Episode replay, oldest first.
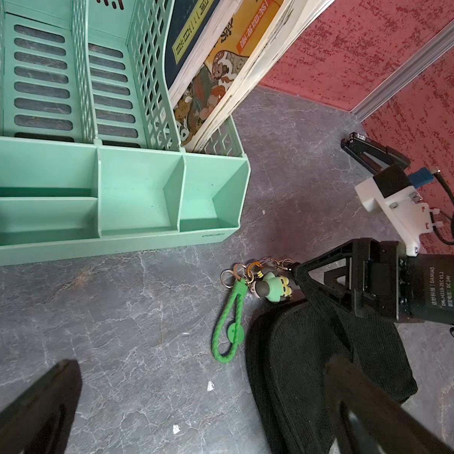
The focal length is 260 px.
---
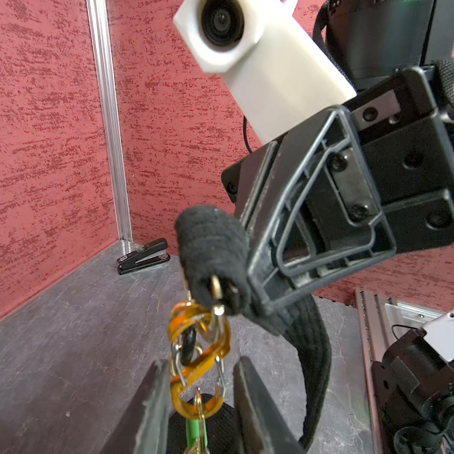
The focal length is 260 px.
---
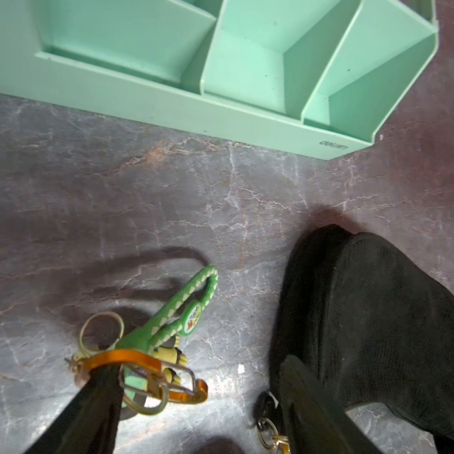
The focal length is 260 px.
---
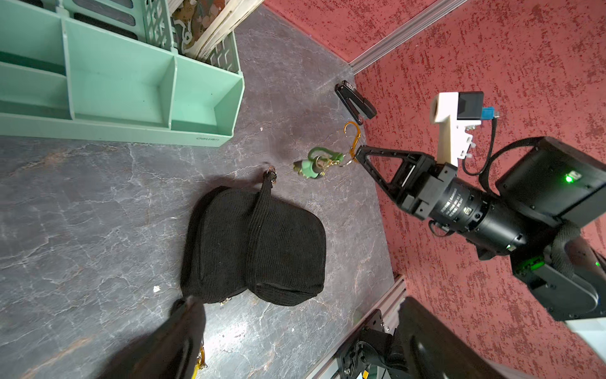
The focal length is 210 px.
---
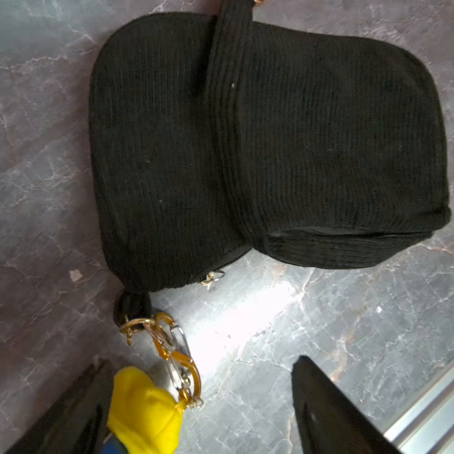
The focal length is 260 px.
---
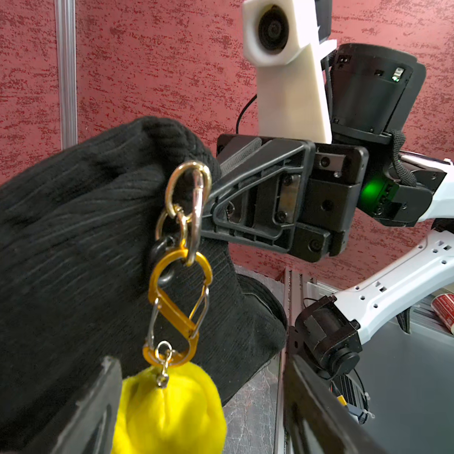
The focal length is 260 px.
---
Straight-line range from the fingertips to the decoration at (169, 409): 2 centimeters.
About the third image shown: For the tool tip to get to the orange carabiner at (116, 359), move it 3 centimeters to the left, 1 centimeter up and 0 centimeters back.
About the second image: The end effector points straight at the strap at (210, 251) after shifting 0 centimeters to the right and 6 centimeters up.
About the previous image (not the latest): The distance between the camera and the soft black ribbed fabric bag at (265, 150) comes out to 16 centimeters.
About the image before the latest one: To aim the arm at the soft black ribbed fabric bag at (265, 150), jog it 4 centimeters to the right and 5 centimeters up.
